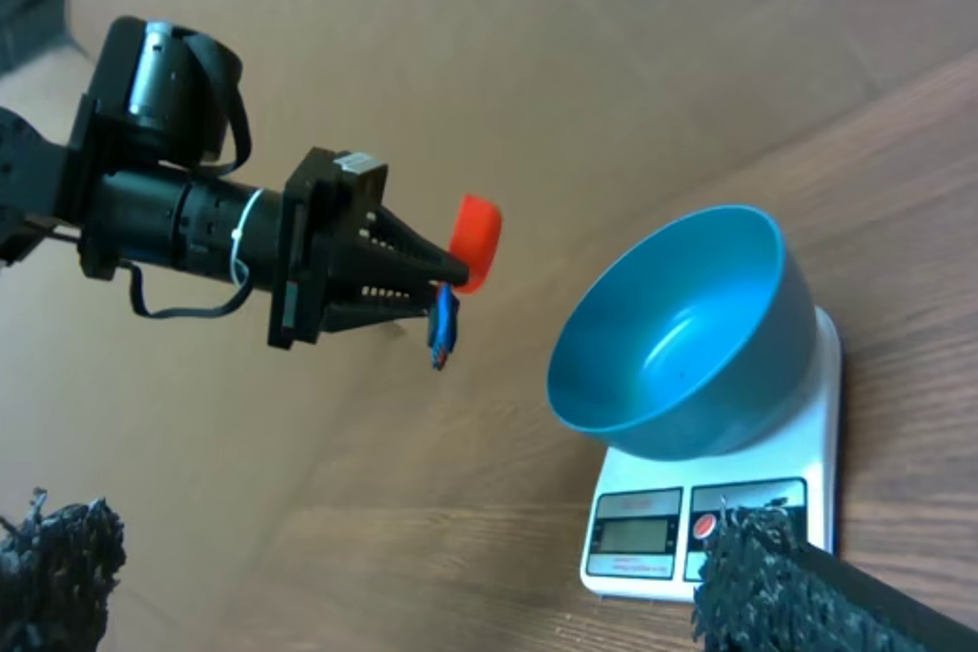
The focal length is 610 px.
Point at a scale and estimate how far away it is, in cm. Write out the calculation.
Position in the image: (660, 500)
Edges: (590, 589), (838, 421)
Size in pixels = √((838 − 590)² + (589 − 421)²) = 300 px
Physical size ≈ 17.2 cm
Distance = focal length × physical size ÷ size in pixels = 610 × 17.2 ÷ 300 = 35.0 cm
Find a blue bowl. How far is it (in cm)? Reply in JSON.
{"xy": [690, 334], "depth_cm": 41.9}
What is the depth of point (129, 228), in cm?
31.4
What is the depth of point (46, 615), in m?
0.077
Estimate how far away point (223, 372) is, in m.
1.015
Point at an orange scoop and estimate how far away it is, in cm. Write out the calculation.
Position in the image: (481, 217)
Edges: (451, 239), (494, 251)
Size in pixels = √((494 − 451)² + (251 − 239)²) = 45 px
Physical size ≈ 2.7 cm
Distance = focal length × physical size ÷ size in pixels = 610 × 2.7 ÷ 45 = 36.6 cm
